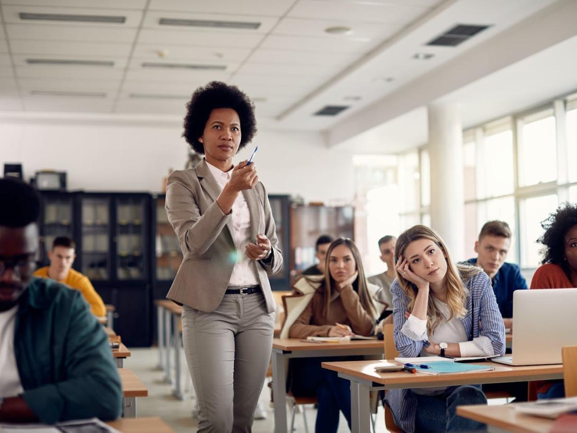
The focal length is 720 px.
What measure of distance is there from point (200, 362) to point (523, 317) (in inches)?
46.4

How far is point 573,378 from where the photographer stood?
6.85 feet

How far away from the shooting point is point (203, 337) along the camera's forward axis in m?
2.47

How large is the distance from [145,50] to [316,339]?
178 inches

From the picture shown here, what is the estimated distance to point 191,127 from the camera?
283 cm

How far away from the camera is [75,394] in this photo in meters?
1.46

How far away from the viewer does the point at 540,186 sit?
836 cm

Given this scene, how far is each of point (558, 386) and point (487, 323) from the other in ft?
1.23

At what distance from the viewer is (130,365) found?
27.1ft

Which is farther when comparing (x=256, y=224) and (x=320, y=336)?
(x=320, y=336)

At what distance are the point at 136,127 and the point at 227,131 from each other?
839 centimetres

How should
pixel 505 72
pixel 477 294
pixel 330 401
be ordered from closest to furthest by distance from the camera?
pixel 477 294 → pixel 330 401 → pixel 505 72

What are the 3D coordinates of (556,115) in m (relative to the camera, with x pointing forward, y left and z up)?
(7.99, -3.00, 1.12)

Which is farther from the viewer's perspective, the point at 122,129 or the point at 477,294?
the point at 122,129

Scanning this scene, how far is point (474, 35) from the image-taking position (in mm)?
6700

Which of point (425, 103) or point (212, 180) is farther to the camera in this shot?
point (425, 103)

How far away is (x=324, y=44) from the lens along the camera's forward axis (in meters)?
7.16

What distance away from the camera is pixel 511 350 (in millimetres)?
3826

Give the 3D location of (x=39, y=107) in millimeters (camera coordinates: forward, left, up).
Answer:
(10018, 3441, 1498)

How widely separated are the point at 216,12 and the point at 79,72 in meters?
2.54

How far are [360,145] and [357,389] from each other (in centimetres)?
891

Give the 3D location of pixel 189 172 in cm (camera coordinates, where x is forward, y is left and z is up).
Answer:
(263, 36, 16)

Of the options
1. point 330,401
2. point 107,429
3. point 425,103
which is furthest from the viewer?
point 425,103
